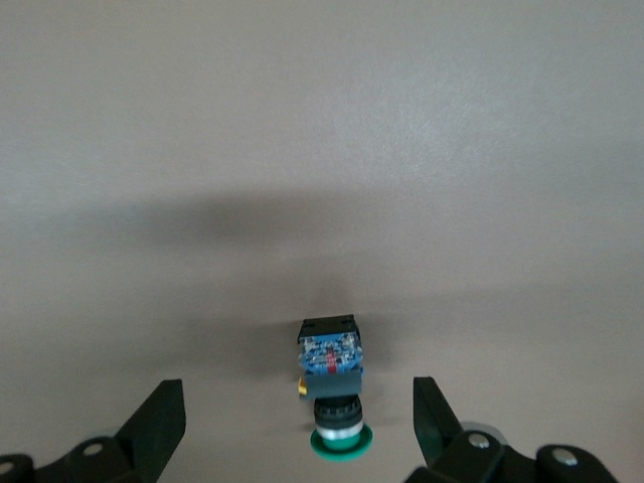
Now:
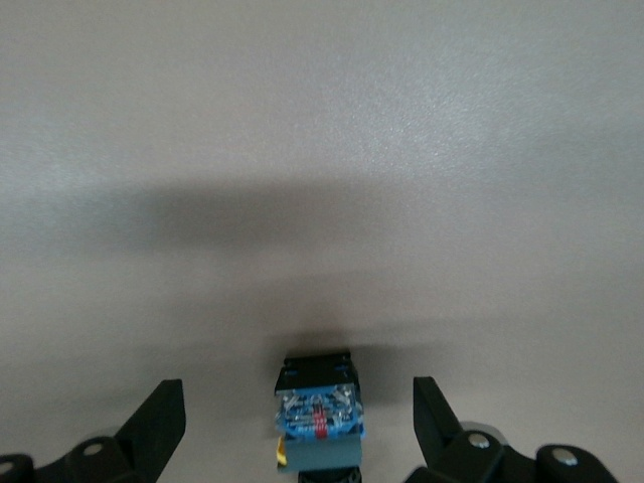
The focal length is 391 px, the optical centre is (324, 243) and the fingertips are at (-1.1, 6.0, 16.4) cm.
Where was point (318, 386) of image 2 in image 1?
[330, 334]
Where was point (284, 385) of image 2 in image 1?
[305, 334]
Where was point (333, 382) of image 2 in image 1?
[341, 331]
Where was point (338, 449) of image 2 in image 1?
[344, 381]
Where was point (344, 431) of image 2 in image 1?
[349, 367]
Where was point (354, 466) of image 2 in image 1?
[355, 394]
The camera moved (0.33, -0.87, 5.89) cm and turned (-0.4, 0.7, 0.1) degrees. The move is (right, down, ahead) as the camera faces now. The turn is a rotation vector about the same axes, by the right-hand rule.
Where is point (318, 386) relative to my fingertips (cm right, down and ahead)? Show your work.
In image 1: (330, 334)
Lens distortion: small
Corrected for the turn = (330, 334) rotated by (0.4, -0.7, -0.1) degrees = (325, 331)
Disparity in y = 331 - 386 = -55 px
Pixels from centre = 331 - 243 = 88 px
Depth = (focal length * move down - pixels from centre * move ahead) / disparity = (391 * (-0.87) - 88 * 5.89) / (-55) = (-340.17 - 518.32) / (-55) = -858.49 / (-55) = 15.6 cm
Right of the camera = (x - centre x) * depth / focal length = (318 - 324) * 15.6 / 391 = -0.2 cm
Down from the camera = (y - centre y) * depth / focal length = (386 - 243) * 15.6 / 391 = 5.7 cm
Offset = (right, down, depth) - fingertips = (-0.2, 5.7, 15.6) - (-1.1, 6.0, 16.4) = (0.9, -0.3, -0.8) cm
Between the fingers? yes
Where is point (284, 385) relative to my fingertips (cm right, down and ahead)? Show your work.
In image 1: (305, 334)
Lens distortion: small
Corrected for the turn = (305, 334) rotated by (0.4, -0.7, -0.1) degrees = (300, 331)
Disparity in y = 331 - 385 = -54 px
Pixels from centre = 331 - 243 = 88 px
Depth = (focal length * move down - pixels from centre * move ahead) / disparity = (391 * (-0.87) - 88 * 5.89) / (-54) = (-340.17 - 518.32) / (-54) = -858.49 / (-54) = 15.9 cm
Right of the camera = (x - centre x) * depth / focal length = (284 - 324) * 15.9 / 391 = -1.6 cm
Down from the camera = (y - centre y) * depth / focal length = (385 - 243) * 15.9 / 391 = 5.8 cm
Offset = (right, down, depth) - fingertips = (-1.6, 5.8, 15.9) - (-1.1, 6.0, 16.4) = (-0.5, -0.2, -0.5) cm
Between the fingers? yes
